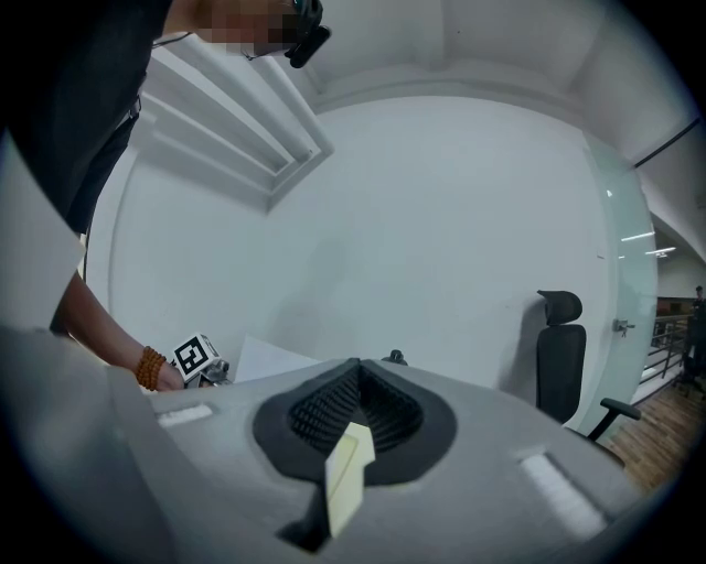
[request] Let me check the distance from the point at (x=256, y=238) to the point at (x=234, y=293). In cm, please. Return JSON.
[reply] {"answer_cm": 44.2}
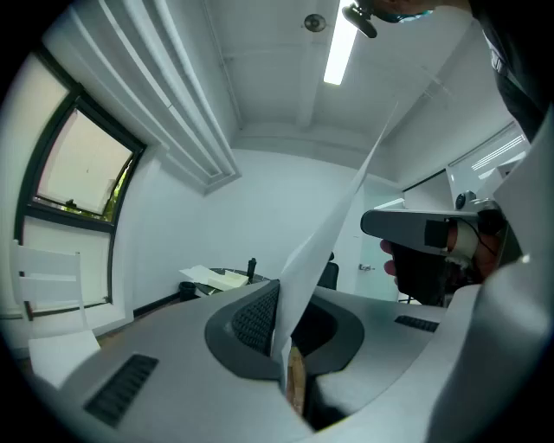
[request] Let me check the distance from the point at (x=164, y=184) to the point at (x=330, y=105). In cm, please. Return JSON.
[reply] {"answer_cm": 275.3}
